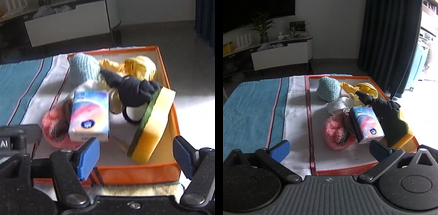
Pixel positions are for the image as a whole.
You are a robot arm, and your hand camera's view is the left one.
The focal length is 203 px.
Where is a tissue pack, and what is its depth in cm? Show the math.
Pixel: (90, 114)
Edge pixels: (70, 115), (109, 115)
Apparent span = 109 - 70 = 39 px
Physical span ≈ 5.3 cm
Depth = focal length * physical span / apparent span = 203 * 5.3 / 39 = 27.6 cm
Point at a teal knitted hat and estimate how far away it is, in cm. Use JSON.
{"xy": [84, 69], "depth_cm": 40.9}
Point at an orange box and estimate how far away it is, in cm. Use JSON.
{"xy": [139, 169], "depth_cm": 23.0}
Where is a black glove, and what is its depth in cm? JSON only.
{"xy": [134, 89], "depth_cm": 29.6}
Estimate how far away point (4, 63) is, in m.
1.547
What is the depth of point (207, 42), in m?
1.466
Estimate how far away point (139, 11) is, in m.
1.666
